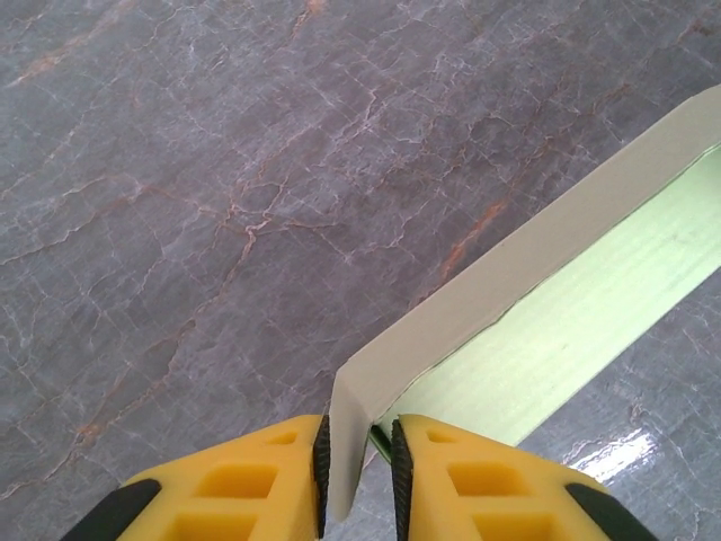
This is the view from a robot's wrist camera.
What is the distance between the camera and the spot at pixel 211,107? It's 9.9 inches away.
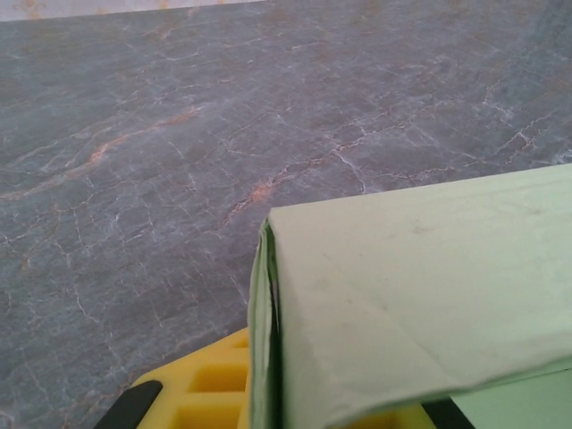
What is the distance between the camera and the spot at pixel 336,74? It's 12.3 inches away.
